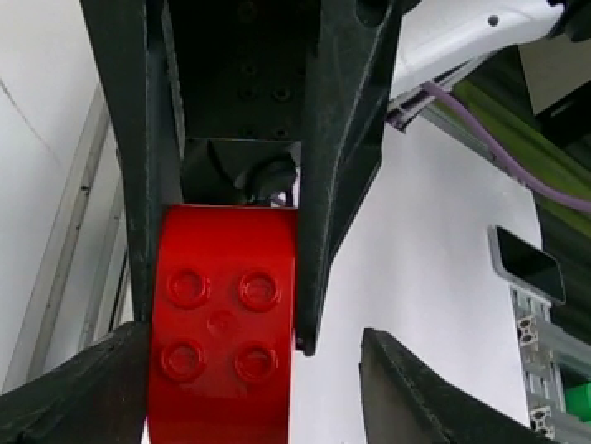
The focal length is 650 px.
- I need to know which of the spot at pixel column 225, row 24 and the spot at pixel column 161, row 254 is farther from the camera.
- The spot at pixel column 225, row 24 is further.
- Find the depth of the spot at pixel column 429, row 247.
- It's roughly 78.0 cm from the lens.
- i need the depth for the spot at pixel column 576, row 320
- Somewhere near 293.2 cm.
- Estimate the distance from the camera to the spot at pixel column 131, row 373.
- It's about 12.9 cm away.
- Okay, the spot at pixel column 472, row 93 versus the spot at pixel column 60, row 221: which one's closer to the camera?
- The spot at pixel column 60, row 221 sits closer.
